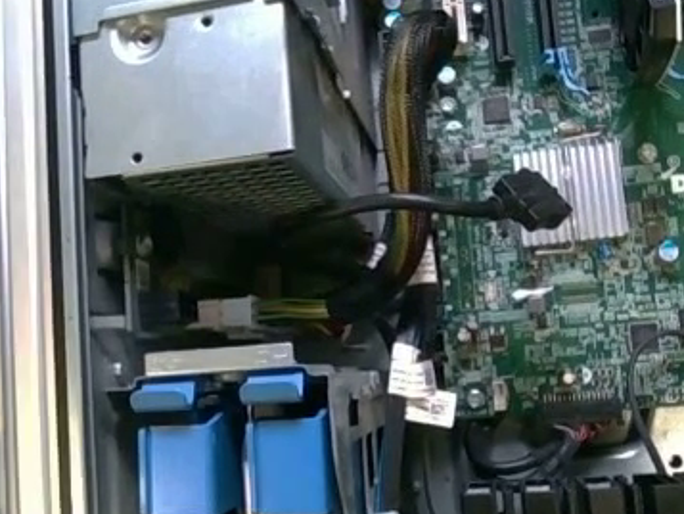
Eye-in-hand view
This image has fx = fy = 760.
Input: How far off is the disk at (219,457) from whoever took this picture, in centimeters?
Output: Somewhere near 21.2 centimeters.
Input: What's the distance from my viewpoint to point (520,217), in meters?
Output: Approximately 0.266 meters.
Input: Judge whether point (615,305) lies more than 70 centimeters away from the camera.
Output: no
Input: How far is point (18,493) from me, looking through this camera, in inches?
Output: The depth is 15.3 inches.
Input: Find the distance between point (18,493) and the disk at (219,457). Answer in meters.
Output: About 0.234 meters apart.
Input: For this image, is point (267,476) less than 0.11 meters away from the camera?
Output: no
